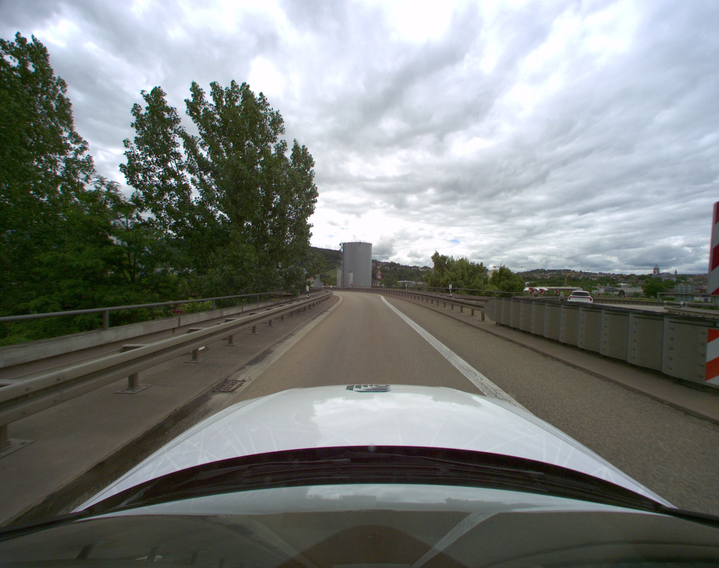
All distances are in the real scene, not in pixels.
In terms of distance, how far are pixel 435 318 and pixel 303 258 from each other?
886 cm

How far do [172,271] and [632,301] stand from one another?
6634 centimetres

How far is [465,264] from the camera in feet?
97.7

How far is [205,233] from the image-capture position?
1304cm

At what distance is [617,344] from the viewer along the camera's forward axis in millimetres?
4643

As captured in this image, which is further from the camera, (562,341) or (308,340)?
(308,340)

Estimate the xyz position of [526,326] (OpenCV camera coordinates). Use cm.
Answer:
(435, 118, 723)

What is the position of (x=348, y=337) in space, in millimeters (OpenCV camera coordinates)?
(-460, 1540, 7678)

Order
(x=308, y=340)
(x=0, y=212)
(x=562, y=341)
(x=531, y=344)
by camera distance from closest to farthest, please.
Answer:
(x=562, y=341)
(x=531, y=344)
(x=308, y=340)
(x=0, y=212)

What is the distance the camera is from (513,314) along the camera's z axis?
25.6 ft

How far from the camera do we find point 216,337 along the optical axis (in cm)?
502

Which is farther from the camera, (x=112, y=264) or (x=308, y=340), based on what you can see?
(x=112, y=264)

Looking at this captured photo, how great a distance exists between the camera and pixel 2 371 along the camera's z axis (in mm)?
3014

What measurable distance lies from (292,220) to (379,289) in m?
27.0

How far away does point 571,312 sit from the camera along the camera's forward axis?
569 centimetres

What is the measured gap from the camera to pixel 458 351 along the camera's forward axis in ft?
19.7

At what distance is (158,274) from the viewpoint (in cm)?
1397

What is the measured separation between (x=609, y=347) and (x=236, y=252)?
1119cm

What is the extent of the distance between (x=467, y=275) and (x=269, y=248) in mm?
21112

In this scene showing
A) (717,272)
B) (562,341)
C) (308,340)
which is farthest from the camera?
(308,340)

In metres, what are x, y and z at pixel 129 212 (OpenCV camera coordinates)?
(-9.63, -2.82, 11.01)

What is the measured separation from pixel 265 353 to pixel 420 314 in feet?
27.5

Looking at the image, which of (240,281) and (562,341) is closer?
(562,341)
